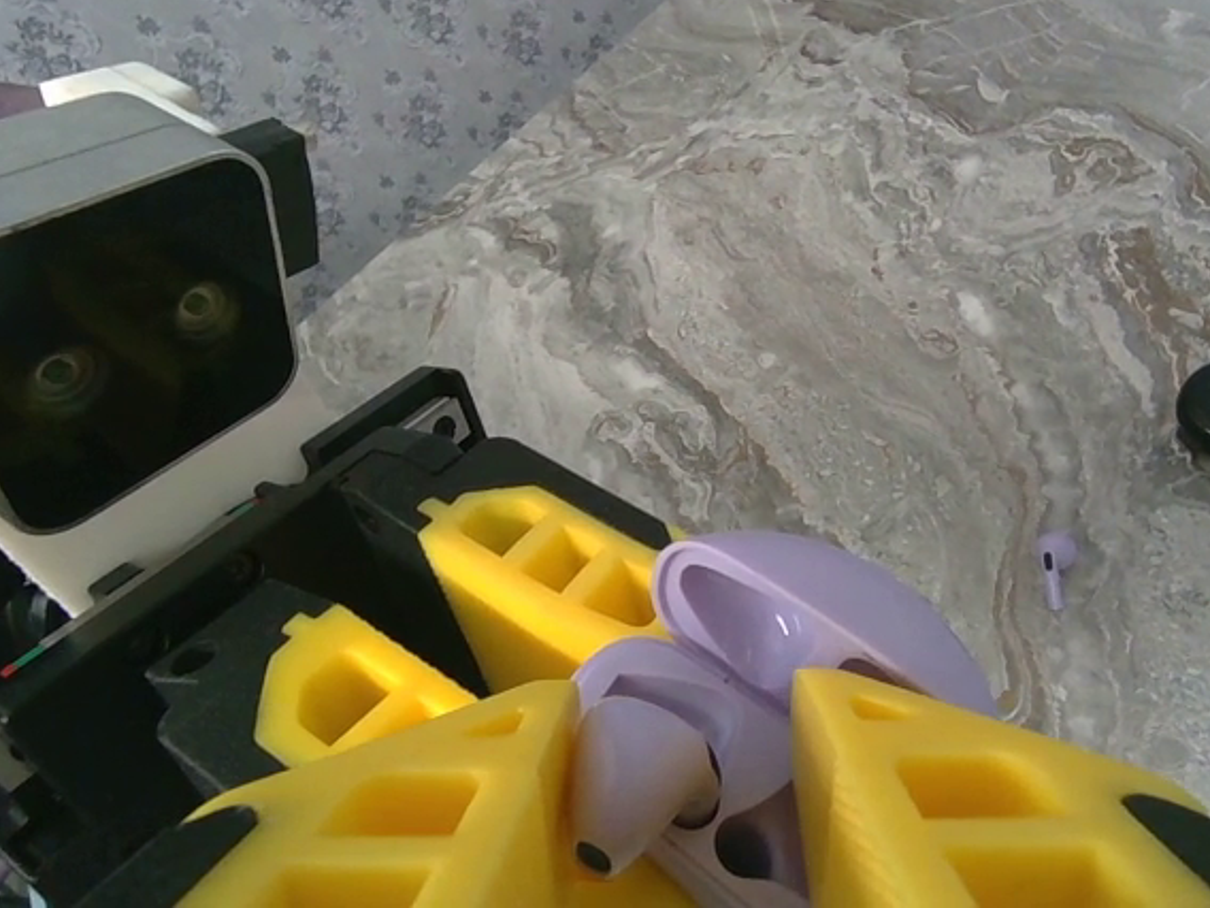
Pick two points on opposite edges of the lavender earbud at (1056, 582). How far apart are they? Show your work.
Real span ≈ 3.2 cm
Endpoints: (1056, 533), (1056, 610)
Span in the image = 610 - 533 = 77 px
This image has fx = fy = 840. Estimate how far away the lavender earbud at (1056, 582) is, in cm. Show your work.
Depth = focal length · real span / span in the image = 840 · 3.2 / 77 = 34.9 cm
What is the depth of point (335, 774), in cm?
7.0
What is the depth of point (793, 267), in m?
0.50
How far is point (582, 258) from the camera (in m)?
0.58
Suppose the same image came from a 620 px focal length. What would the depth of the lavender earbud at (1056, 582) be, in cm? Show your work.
Depth = focal length · real span / span in the image = 620 · 3.2 / 77 = 25.8 cm
